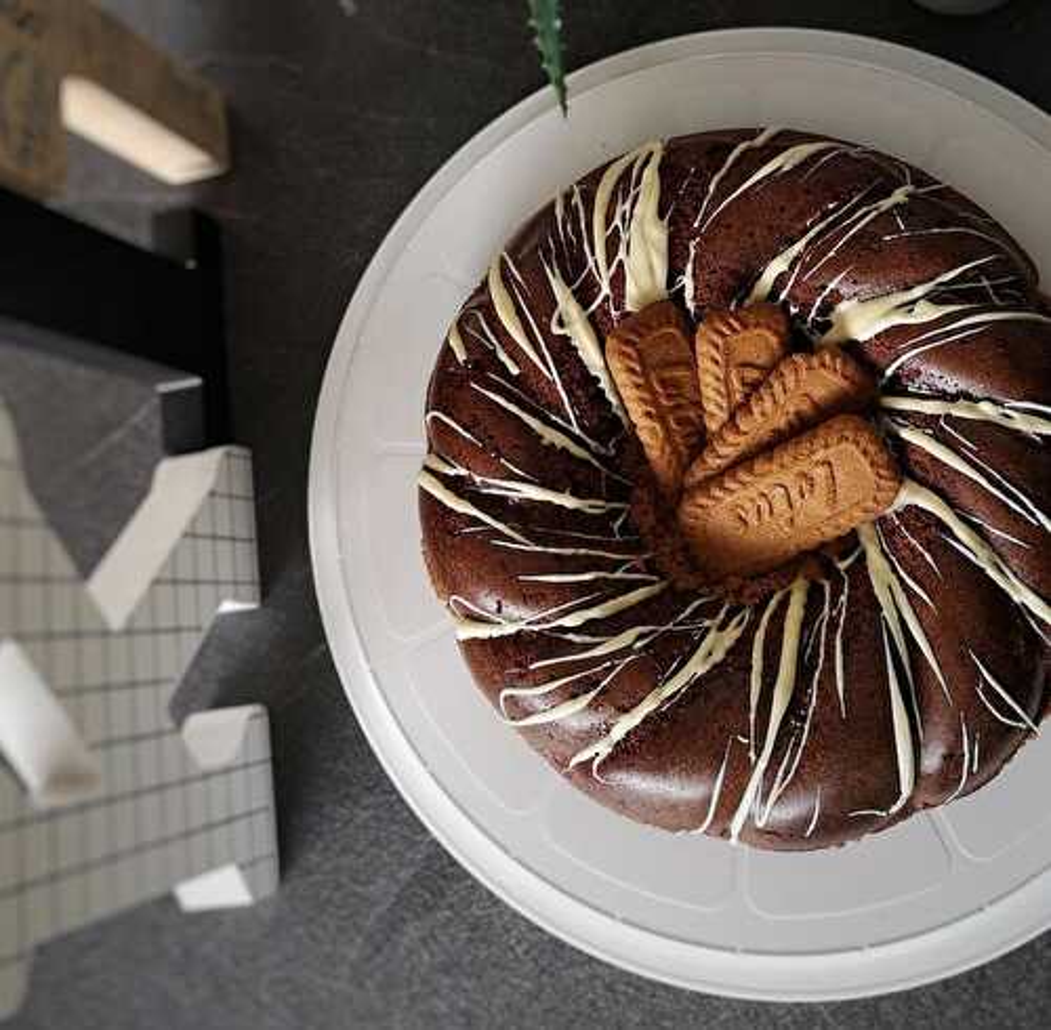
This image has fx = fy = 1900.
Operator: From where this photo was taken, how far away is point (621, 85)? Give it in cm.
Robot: About 61.3 cm
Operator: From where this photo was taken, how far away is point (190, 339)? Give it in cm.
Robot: About 65.0 cm
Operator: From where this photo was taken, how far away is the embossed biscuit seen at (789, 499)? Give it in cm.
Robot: About 52.0 cm
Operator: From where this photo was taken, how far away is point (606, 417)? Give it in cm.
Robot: About 55.5 cm
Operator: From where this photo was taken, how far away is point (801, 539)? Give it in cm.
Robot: About 53.3 cm
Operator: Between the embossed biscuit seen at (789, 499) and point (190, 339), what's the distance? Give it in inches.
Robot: About 9.2 in
